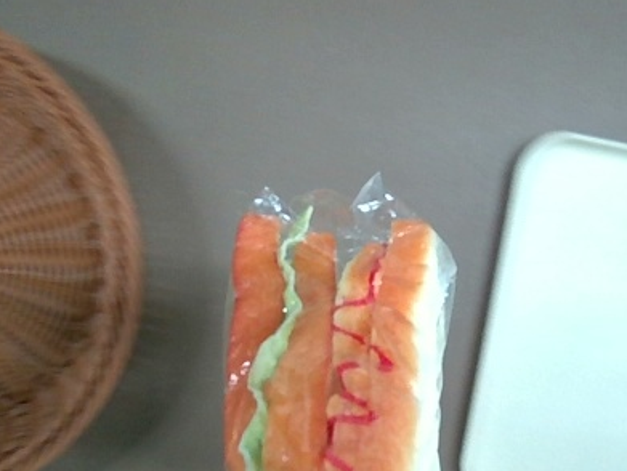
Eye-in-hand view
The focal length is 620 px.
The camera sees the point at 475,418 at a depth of forty-two centimetres.
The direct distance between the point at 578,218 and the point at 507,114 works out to nine centimetres.
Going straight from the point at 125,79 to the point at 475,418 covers thirty-two centimetres.
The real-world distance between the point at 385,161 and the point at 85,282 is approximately twenty-one centimetres.
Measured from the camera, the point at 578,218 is forty-two centimetres away.
